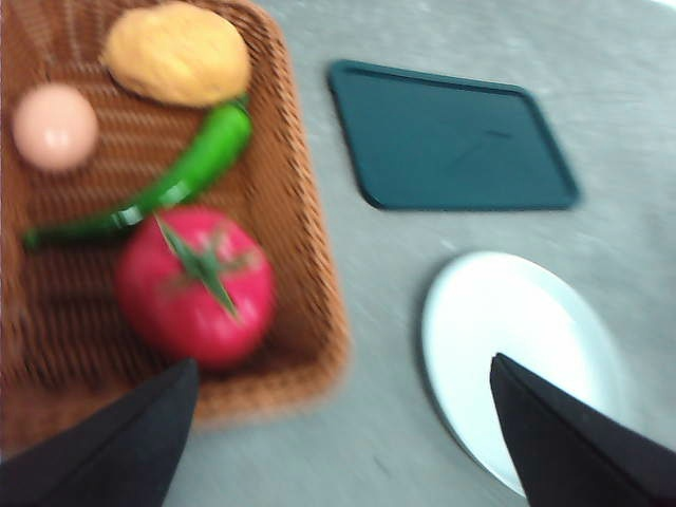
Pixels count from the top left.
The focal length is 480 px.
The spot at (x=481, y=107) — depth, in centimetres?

53.5 cm

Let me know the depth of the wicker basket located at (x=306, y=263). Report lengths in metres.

0.291 m

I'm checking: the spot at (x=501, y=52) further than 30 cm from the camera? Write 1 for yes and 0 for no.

1

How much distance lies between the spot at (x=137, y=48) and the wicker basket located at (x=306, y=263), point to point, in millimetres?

175 mm

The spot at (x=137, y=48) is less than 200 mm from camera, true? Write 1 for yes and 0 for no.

0

